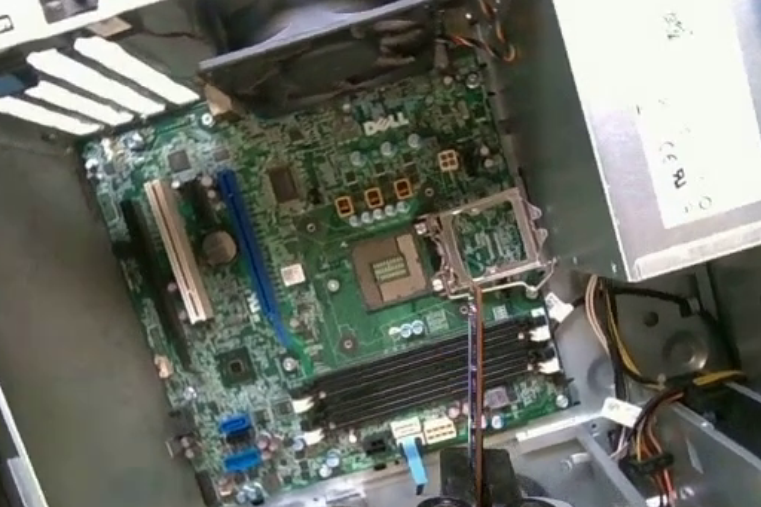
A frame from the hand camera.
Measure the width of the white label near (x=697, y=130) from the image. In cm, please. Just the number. 4.2
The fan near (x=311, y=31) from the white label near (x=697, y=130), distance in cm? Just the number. 14.5
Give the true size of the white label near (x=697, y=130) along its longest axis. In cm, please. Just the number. 7.8
